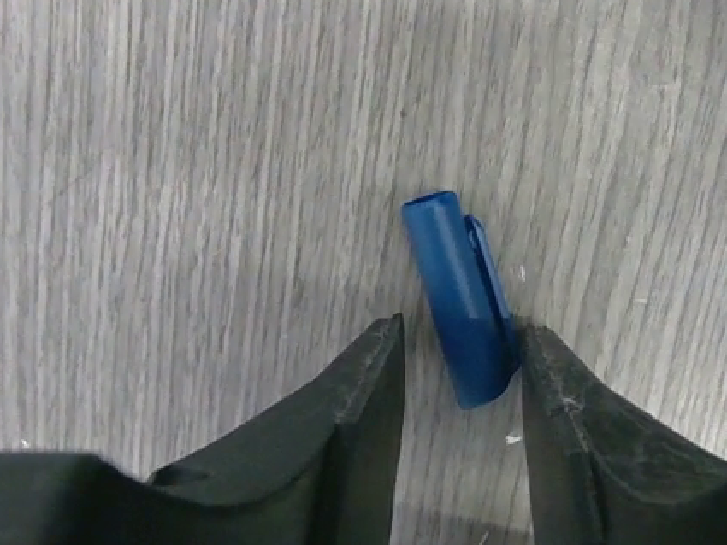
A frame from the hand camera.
How do the spot at pixel (23, 533) and the blue cap seen at (454, 289) compare, which is closer to the camera?
The spot at pixel (23, 533)
Distance between the spot at pixel (606, 192) and the blue cap seen at (454, 289) please
Report lengths in inches.
Approximately 1.4in
How much is the distance from the spot at pixel (158, 79) to the spot at pixel (712, 303) in inches?
Approximately 4.6in
How far from the camera would you say the spot at pixel (315, 251) is in inches?
Approximately 6.0in
Give the depth of the spot at pixel (606, 192) relative to the camera. Report lengths in inches.
Approximately 5.5in
